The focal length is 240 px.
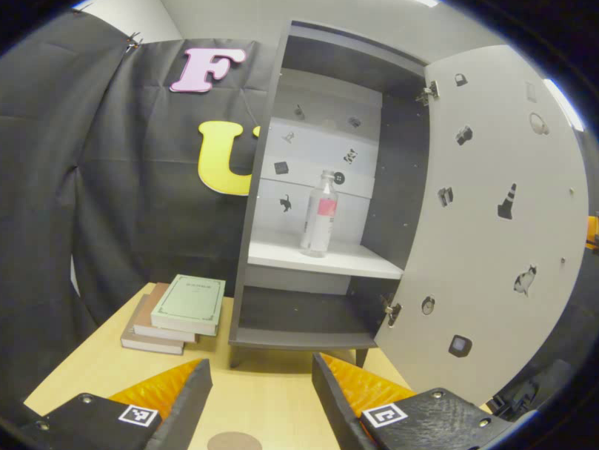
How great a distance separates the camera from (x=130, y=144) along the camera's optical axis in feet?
2.380

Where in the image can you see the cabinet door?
(492, 216)

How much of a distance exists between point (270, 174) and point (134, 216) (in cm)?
58.0

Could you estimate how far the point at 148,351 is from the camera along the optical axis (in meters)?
0.444

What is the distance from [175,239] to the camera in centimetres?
82.2

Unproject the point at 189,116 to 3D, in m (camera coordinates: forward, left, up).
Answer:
(0.791, 0.422, 0.518)

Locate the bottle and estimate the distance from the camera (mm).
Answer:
(320, 214), 507 mm

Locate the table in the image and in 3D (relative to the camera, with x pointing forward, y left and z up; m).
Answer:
(263,403), at (0.385, 0.060, -0.456)

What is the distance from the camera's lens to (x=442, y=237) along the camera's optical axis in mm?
406

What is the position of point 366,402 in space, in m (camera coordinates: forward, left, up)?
(0.080, -0.038, -0.094)

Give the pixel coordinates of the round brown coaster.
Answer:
[233,448]

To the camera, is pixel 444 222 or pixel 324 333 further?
pixel 324 333

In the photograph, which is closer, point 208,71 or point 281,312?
point 281,312

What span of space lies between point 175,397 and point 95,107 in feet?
3.928

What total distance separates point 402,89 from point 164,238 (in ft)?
3.429

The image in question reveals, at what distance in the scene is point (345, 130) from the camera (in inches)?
28.51

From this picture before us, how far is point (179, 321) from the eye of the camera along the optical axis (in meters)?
0.489

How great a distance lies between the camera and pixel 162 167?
30.74 inches

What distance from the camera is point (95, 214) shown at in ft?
2.283

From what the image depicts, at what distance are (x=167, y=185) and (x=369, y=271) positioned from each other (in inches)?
30.49
